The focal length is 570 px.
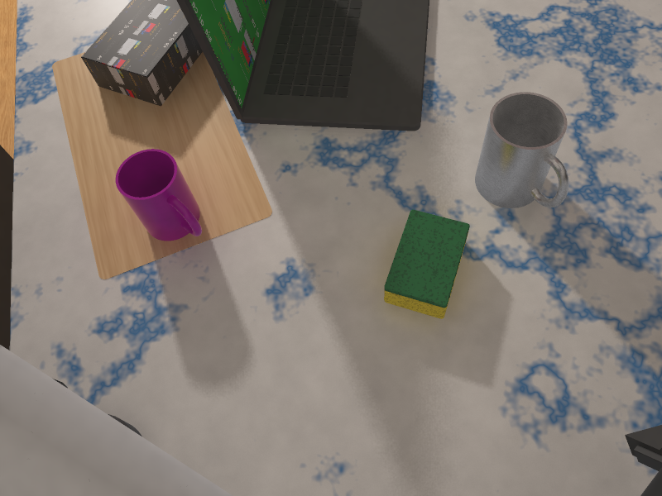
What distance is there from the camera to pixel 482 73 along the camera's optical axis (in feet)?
2.488

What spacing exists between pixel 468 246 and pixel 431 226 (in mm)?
57

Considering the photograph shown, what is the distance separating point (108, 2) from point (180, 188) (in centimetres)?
46.0

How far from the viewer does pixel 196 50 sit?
2.641 feet

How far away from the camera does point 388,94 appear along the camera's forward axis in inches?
29.05

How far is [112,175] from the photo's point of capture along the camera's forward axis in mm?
724

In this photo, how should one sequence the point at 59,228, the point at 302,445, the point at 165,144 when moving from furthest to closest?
the point at 165,144 → the point at 59,228 → the point at 302,445

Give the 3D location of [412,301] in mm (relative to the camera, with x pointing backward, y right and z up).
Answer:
(-582, 83, -54)

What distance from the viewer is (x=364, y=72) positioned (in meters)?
0.760

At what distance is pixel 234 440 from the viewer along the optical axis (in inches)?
21.81

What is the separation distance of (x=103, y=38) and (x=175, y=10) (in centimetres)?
10.4

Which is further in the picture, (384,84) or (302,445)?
(384,84)

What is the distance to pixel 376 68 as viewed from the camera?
0.762 metres

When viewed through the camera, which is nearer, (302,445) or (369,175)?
(302,445)

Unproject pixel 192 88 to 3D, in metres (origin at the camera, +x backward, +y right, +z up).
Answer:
(-0.787, -0.191, 0.220)

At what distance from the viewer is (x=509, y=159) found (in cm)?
58.5

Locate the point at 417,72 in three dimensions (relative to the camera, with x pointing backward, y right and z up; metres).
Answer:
(-0.753, 0.114, 0.232)

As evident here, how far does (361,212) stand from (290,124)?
16.4cm

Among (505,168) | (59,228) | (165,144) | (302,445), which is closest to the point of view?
(302,445)

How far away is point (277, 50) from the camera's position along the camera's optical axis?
2.598 ft

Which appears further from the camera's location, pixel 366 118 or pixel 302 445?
pixel 366 118

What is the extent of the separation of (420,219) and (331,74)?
267mm

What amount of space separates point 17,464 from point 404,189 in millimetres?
525
